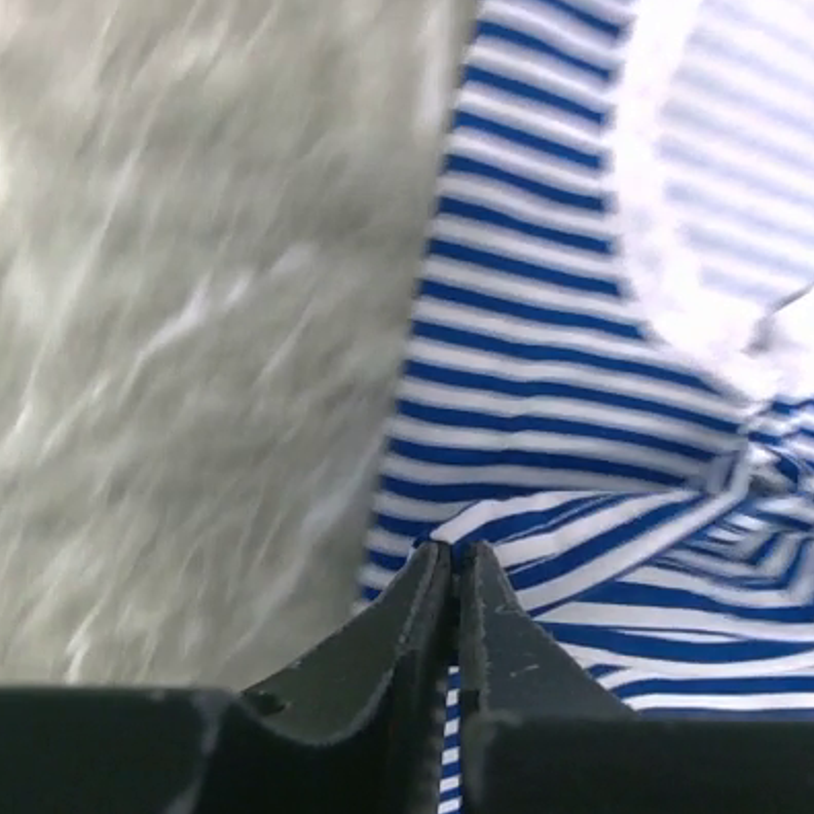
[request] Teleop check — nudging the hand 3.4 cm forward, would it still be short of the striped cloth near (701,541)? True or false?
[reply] true
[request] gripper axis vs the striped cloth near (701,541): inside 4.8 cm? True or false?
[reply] false
